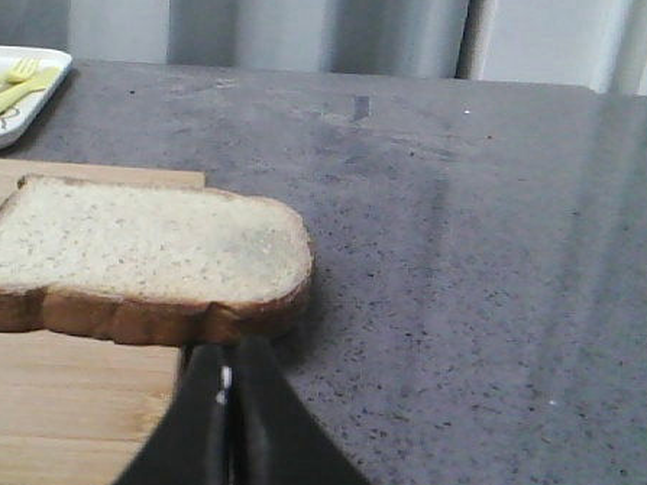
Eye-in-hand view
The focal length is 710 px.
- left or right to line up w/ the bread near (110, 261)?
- left
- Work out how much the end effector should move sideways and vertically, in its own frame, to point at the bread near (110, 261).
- left: 4.8 cm, down: 4.7 cm
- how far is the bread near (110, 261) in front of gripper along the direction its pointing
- 15.0 cm
